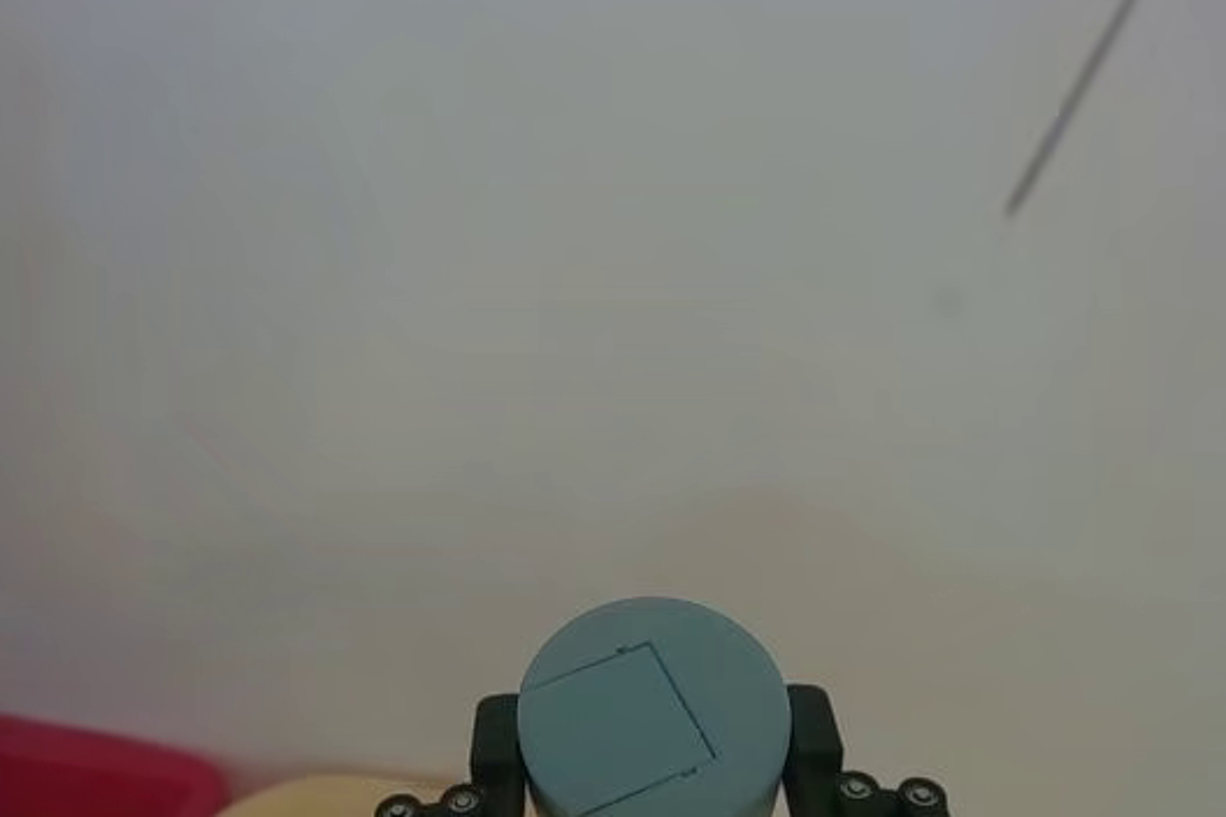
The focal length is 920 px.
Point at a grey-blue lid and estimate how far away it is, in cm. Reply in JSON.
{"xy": [648, 746], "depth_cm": 15.9}
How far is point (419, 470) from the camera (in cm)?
27.8
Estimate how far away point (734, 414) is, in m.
0.26
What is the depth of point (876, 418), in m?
0.25
